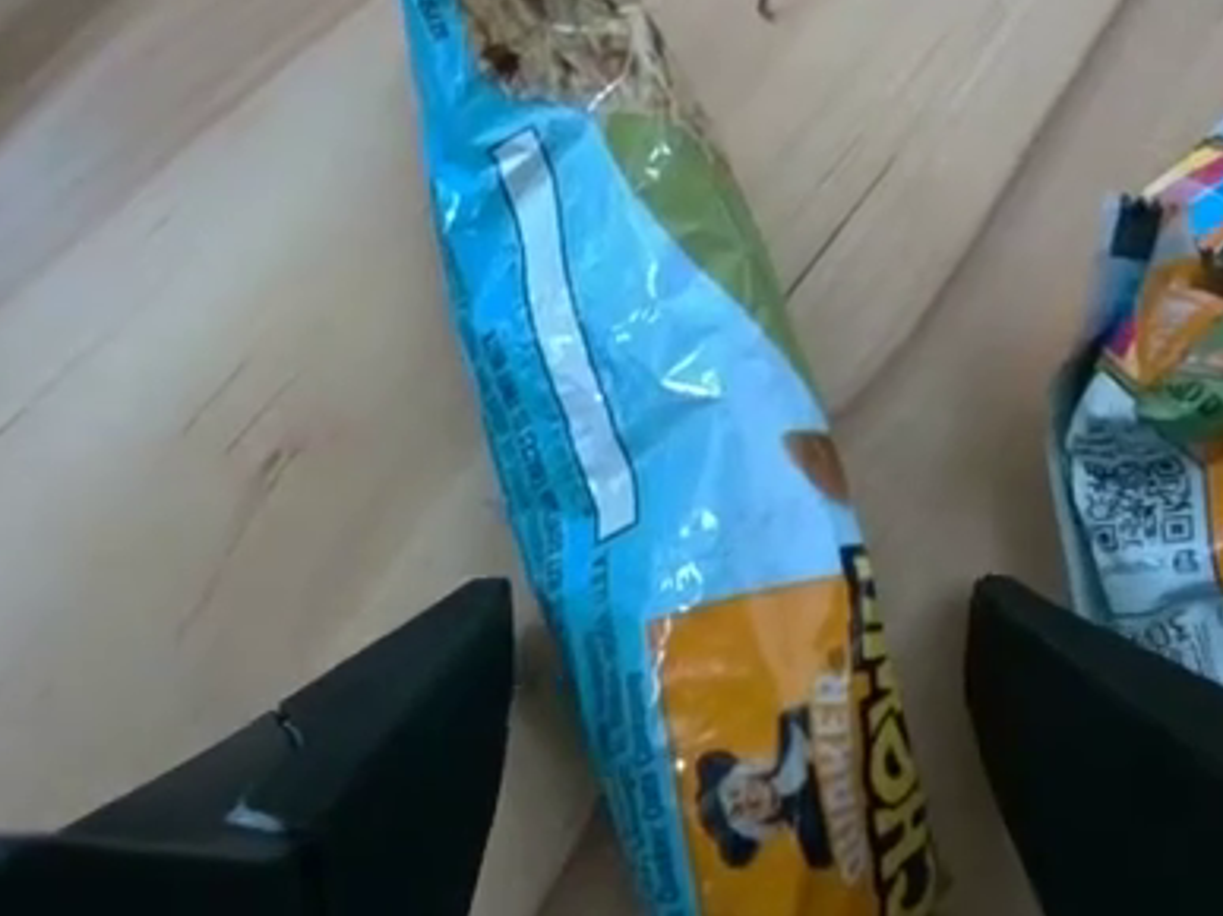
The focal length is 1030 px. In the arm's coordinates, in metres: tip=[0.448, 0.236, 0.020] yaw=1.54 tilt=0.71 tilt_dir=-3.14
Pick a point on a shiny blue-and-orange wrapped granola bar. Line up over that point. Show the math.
Shiny blue-and-orange wrapped granola bar: pixel (655, 469)
Going straight down, the gripper lands at: (742, 624)
Error right in the picture ≈ -0.008 m
Error up in the picture ≈ 0.009 m
Picture right, in the arm's axes = (cos(yaw), sin(yaw)) = (cos(1.54), sin(1.54)) = (0.031, 1.000)
Picture up, in the arm's axes = (-sin(yaw), cos(yaw)) = (-1.000, 0.031)
Move = error right * picture right + error up * picture up = -0.008 * (0.031, 1.000) + 0.009 * (-1.000, 0.031) = (-0.009, -0.008) m
New position = tip + move = (0.448, 0.236) + (-0.009, -0.008) = (0.439, 0.228) m
Length of the move = sqrt((-0.009)^2 + (-0.008)^2) = 0.012 m
Lined up before the move (within 0.02 m)? 0.012 < 0.02, so yes
